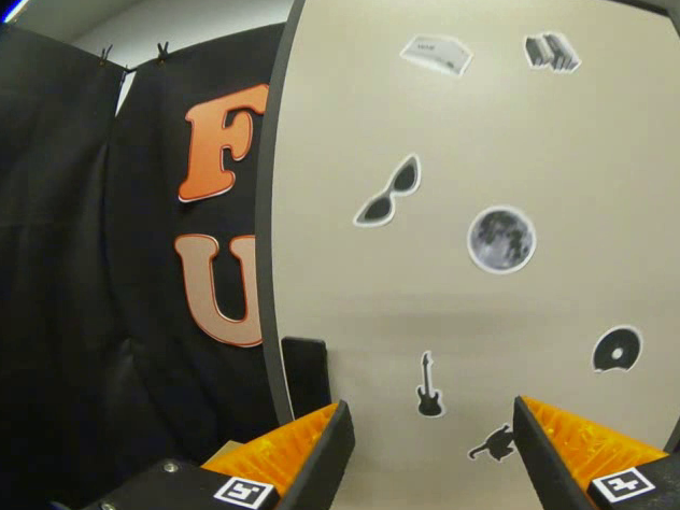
Work out how far the door @ [489, 305] is from the camera's viewpoint. (Unit: cm) A rough figure will do.
Answer: 21 centimeters
Let me know whether the point at [496, 176] is farther from the camera than 13 centimeters.
Answer: Yes
How far is the point at [567, 123] from where the picture was taken? (Unit: cm) A rough figure will do.
Answer: 18 centimeters
